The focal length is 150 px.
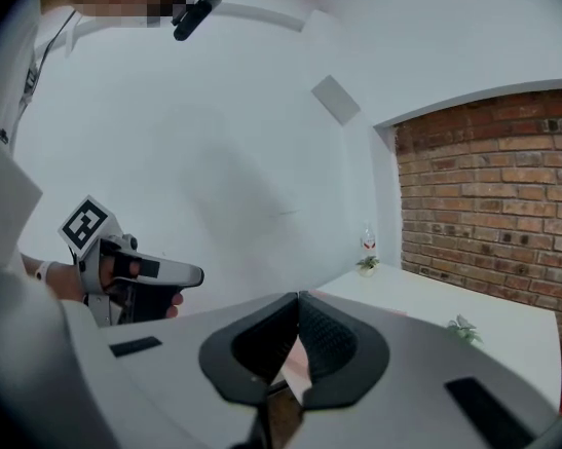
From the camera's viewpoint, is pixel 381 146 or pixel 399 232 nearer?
pixel 381 146

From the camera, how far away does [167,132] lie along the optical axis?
436 millimetres

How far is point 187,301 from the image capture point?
20.26 inches

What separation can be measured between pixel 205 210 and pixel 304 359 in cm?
51.8

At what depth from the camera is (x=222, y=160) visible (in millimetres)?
521

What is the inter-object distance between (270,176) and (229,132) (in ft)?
0.755

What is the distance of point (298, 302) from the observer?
0.099 meters

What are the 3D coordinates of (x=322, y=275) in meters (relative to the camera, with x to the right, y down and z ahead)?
(0.198, 0.253, 0.723)

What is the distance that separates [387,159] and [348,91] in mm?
376

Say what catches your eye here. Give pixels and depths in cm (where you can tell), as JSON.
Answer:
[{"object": "small vase", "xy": [367, 270], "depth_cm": 56.9}, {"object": "folder", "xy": [295, 369]}]

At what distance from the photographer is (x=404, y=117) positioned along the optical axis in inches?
18.24

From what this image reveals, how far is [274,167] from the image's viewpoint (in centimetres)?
59.6

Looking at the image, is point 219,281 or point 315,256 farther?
point 315,256

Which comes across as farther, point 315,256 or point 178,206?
point 315,256

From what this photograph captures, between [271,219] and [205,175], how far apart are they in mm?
293

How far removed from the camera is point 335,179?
2.299ft

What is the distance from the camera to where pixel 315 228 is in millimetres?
687

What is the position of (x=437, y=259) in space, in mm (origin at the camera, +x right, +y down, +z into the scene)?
(750, 181, 534)
